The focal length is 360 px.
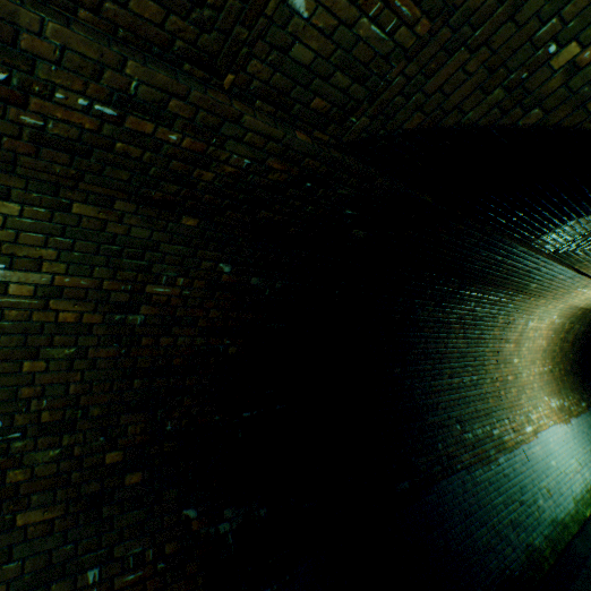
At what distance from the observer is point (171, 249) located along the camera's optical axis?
2.78 meters

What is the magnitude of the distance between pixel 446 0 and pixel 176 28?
1407mm

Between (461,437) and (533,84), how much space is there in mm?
5876

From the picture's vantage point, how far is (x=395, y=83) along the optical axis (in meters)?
2.16

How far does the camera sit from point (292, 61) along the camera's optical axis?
1.87m

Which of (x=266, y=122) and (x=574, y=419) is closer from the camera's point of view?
(x=266, y=122)

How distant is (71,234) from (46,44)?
1.23 m

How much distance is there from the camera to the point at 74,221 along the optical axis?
7.48 ft

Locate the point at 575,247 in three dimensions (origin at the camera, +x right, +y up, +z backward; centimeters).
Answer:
(432, 77, -572)

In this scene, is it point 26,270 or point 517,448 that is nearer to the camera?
point 26,270

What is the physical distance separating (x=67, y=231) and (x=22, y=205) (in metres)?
0.29

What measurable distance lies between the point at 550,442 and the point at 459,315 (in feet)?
16.0

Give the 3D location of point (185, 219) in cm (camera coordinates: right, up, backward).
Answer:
(-83, 58, -265)

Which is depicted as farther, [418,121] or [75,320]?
[75,320]

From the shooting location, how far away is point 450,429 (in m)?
6.40

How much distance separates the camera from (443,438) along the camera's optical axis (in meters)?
6.17

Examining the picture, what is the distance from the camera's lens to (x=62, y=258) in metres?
2.39

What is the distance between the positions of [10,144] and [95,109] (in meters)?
0.47

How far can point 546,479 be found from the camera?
778cm

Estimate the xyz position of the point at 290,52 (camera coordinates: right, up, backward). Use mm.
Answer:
(-29, 1287, -1820)

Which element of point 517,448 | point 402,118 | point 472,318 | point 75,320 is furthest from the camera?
point 517,448

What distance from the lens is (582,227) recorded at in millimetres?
5223

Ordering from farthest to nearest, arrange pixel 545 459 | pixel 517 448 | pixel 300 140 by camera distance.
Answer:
pixel 545 459, pixel 517 448, pixel 300 140
